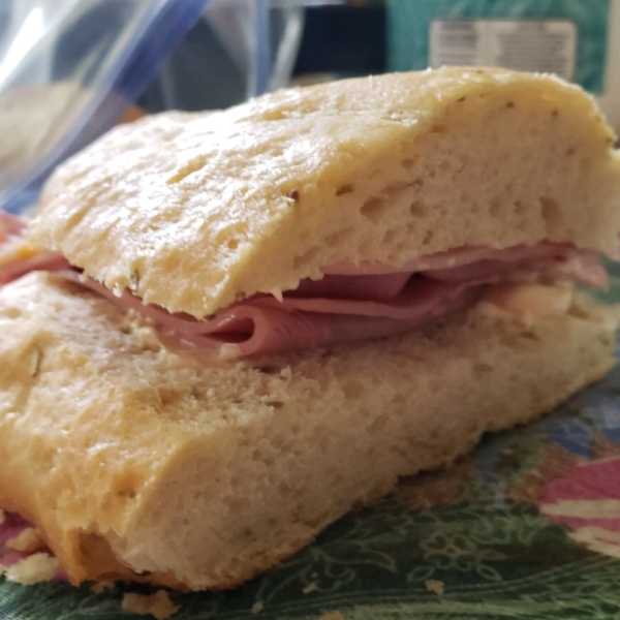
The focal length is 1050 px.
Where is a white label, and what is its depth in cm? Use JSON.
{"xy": [505, 44], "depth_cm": 41.1}
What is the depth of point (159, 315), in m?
0.239
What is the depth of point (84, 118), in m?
0.383
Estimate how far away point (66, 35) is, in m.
0.384
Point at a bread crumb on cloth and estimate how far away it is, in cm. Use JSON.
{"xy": [27, 540], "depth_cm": 21.9}
